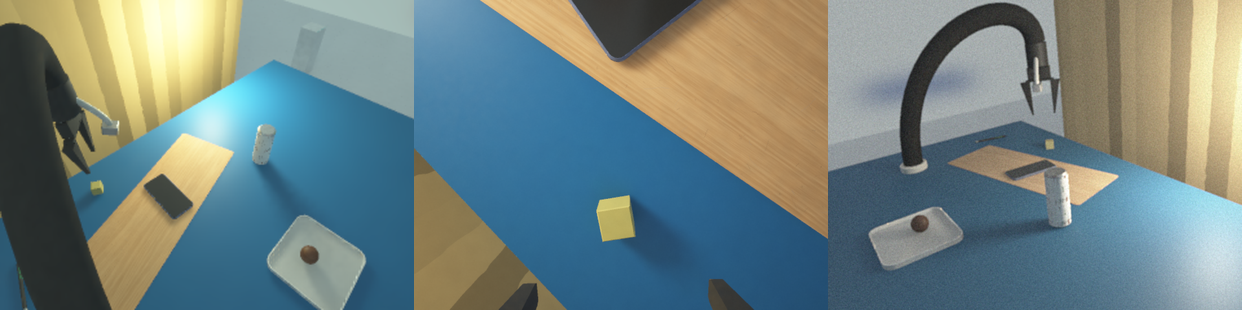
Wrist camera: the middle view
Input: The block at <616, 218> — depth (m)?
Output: 0.214 meters
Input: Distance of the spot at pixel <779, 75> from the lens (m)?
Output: 0.218 meters
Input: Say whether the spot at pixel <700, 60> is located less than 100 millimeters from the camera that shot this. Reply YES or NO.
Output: NO
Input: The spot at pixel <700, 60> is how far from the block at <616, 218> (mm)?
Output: 149 millimeters
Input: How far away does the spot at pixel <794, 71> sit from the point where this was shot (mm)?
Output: 218 millimeters
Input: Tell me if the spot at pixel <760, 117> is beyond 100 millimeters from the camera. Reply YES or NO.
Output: YES
